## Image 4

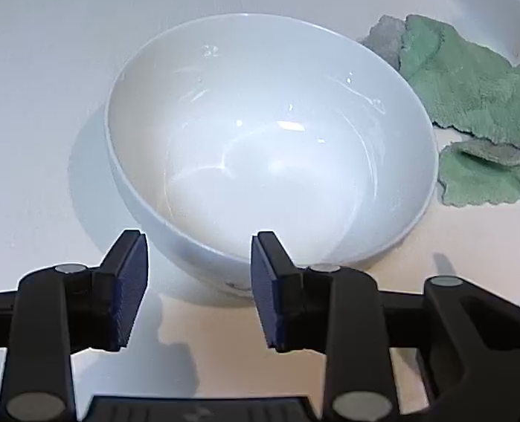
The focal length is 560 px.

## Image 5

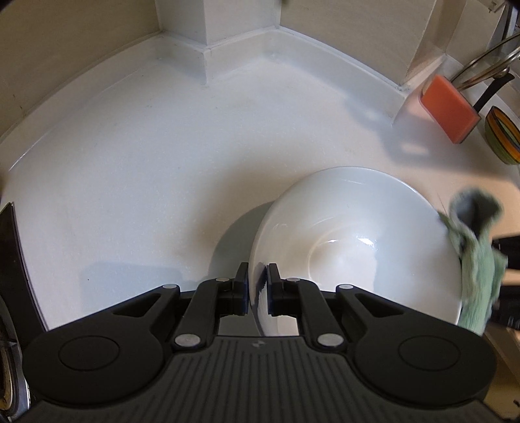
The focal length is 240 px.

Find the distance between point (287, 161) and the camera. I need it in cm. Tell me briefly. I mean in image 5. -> Maybe 25.3 centimetres.
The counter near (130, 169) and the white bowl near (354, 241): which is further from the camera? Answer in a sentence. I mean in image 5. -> That's the counter.
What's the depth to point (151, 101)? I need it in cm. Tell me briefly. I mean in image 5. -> Close to 29.7 centimetres.
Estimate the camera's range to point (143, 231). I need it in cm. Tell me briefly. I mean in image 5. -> Somewhere near 21.1 centimetres.
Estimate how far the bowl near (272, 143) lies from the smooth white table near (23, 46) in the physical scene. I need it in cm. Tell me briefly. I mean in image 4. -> 19.6 centimetres
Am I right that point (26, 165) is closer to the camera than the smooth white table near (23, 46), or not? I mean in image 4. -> yes
